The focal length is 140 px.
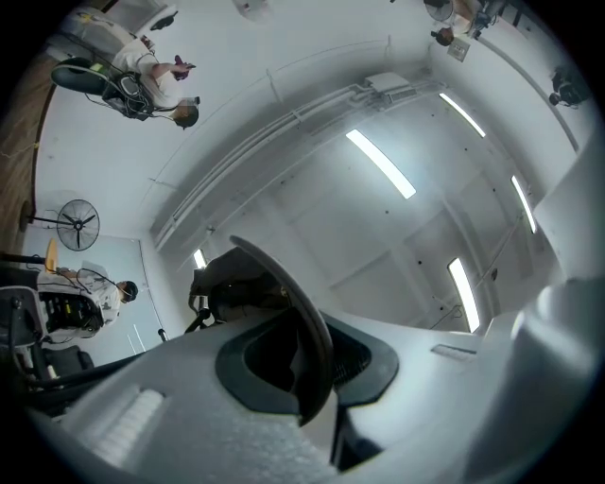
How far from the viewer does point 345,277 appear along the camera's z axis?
2.485m

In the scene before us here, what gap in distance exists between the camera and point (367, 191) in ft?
8.089

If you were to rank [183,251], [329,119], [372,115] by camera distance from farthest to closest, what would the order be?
[183,251]
[329,119]
[372,115]

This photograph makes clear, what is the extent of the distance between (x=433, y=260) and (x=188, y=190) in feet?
15.951

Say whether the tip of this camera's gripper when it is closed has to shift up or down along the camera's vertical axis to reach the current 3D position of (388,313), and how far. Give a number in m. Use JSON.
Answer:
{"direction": "down", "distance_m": 1.279}

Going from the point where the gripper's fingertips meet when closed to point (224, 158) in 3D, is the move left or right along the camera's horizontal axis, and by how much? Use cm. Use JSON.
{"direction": "left", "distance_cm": 132.5}

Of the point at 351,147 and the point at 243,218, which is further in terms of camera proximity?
the point at 243,218

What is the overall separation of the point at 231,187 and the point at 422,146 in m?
3.988

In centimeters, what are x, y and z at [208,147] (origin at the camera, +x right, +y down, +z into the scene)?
(-161.3, -159.3, 192.4)

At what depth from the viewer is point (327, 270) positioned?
2.576 metres

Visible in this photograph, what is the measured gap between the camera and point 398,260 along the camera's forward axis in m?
2.237

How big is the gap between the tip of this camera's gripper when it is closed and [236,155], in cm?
258.8

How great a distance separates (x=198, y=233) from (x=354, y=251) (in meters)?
3.296

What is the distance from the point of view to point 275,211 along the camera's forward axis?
292.8 centimetres

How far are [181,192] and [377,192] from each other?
3.810 meters

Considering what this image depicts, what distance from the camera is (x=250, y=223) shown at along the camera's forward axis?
3.026m

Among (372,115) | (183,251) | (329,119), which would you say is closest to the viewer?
(372,115)

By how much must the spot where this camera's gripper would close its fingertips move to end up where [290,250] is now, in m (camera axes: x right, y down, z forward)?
(-0.241, 0.150, 2.668)

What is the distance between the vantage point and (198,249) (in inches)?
86.52

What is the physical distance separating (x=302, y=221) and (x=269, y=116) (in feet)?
6.797

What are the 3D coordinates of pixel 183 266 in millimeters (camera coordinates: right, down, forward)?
(-2747, 592, 2715)

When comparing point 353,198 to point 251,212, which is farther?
point 251,212

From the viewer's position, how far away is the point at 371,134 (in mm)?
2293

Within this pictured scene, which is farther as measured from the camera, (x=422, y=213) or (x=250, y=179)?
(x=250, y=179)

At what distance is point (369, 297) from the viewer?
7.684ft

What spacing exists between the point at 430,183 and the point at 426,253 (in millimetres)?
1307

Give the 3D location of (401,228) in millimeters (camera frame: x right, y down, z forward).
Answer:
(1766, -221, 2248)
